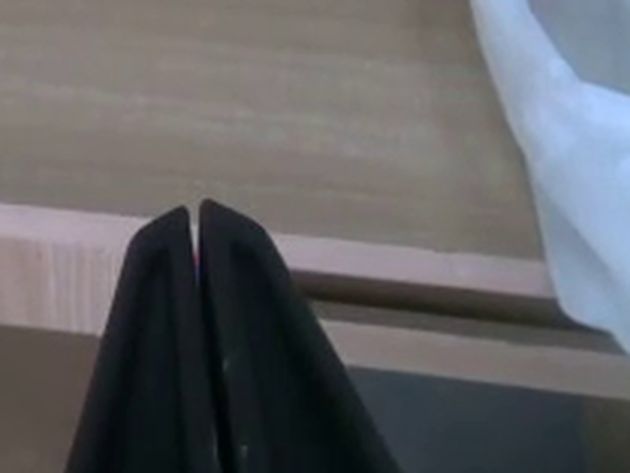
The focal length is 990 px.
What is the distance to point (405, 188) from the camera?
0.539 m

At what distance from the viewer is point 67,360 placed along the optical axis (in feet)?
3.530

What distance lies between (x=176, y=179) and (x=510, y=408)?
87.9cm

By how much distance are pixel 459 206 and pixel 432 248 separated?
34mm

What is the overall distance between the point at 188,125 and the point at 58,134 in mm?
70

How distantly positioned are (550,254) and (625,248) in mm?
48

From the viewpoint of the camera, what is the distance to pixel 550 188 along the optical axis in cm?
51.3

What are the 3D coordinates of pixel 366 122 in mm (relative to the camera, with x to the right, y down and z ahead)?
(24, -62, 563)

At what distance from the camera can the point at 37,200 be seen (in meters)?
0.488

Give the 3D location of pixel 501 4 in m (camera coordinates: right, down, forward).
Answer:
(0.089, -0.116, 0.535)

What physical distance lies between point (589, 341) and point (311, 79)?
0.218 metres

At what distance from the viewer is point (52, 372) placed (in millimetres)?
1064

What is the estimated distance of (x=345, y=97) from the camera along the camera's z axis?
0.571 m

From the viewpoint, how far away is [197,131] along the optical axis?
0.535 meters

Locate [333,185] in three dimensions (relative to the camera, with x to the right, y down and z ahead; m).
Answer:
(0.006, -0.026, 0.531)

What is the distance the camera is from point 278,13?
1.979 feet

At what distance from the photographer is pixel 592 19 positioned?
0.619 meters

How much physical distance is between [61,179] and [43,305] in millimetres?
117
